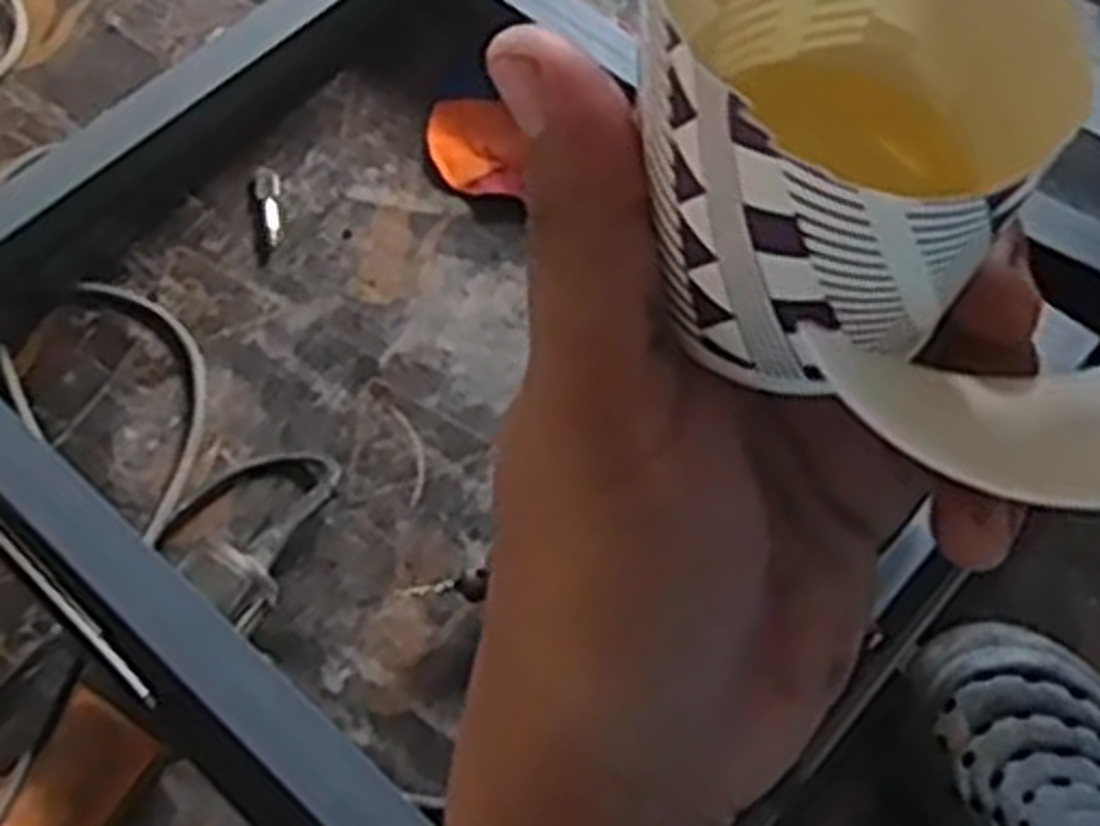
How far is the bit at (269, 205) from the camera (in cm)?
94.0
